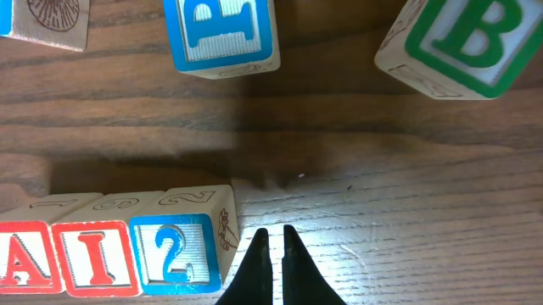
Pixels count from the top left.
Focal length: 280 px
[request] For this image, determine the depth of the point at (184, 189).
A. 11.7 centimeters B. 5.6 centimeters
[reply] A. 11.7 centimeters
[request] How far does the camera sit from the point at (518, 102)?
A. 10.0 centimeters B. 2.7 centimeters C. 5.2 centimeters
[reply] A. 10.0 centimeters
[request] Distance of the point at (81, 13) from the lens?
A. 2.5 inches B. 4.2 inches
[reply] B. 4.2 inches
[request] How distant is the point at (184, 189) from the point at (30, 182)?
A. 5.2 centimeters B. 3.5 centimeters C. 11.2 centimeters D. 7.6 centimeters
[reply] D. 7.6 centimeters
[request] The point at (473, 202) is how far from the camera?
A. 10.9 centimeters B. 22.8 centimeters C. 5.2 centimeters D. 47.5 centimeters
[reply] A. 10.9 centimeters
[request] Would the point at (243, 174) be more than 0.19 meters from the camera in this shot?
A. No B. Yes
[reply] A. No
